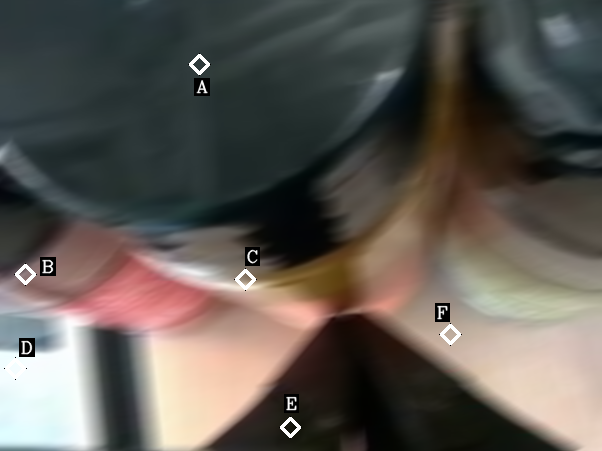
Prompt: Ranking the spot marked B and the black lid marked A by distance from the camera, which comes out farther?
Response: The spot marked B.

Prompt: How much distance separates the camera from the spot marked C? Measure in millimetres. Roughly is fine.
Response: Approx. 74 millimetres.

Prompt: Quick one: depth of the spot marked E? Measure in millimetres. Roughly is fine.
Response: Approx. 63 millimetres.

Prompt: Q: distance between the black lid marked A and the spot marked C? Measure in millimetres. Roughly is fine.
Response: Approx. 31 millimetres.

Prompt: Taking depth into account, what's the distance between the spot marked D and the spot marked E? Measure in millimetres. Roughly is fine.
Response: Approx. 1184 millimetres.

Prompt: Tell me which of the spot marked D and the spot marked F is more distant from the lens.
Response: The spot marked D.

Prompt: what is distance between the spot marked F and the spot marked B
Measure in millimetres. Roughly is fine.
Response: Approx. 98 millimetres.

